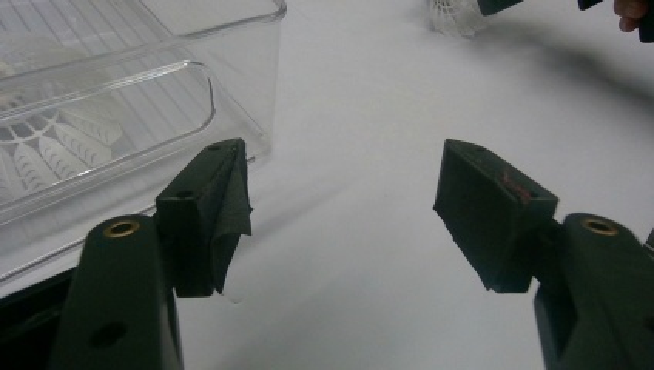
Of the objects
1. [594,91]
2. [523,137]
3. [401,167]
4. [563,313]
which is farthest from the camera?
[594,91]

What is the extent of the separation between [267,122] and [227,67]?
72 mm

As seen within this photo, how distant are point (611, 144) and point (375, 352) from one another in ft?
0.81

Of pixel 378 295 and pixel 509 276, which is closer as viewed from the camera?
pixel 509 276

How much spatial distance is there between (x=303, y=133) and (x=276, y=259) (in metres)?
0.08

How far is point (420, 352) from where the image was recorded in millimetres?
137

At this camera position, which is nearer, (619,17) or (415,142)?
(415,142)

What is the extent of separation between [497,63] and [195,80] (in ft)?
0.81

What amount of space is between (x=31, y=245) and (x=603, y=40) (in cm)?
51.3

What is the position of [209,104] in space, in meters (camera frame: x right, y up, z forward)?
(-0.070, 0.048, 0.198)

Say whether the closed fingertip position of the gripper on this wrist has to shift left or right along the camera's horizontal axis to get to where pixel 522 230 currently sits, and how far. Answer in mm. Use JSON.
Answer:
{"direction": "right", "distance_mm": 40}

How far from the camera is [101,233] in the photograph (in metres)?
0.07

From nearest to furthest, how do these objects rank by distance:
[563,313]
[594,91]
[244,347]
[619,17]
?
[563,313] < [244,347] < [594,91] < [619,17]

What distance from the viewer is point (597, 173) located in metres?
0.23

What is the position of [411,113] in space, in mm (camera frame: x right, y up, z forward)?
(57, 49, 228)

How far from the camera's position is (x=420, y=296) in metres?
0.15

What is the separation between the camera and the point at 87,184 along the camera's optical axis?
15.3 centimetres

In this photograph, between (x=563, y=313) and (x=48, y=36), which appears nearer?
(x=563, y=313)

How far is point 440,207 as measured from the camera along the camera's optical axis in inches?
4.30

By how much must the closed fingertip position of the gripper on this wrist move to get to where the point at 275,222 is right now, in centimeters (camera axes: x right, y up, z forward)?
(-3.0, -2.2, 5.2)

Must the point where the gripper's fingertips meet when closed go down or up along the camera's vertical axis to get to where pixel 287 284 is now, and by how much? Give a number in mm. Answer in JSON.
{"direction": "down", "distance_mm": 47}

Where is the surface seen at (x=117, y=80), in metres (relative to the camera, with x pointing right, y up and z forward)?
(-0.122, 0.061, 0.193)

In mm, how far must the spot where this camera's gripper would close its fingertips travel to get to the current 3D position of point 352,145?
94

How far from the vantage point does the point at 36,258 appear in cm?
13.0

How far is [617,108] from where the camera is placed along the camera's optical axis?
11.14 inches

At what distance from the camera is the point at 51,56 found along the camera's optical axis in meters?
0.20

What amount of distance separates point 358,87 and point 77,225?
180 millimetres
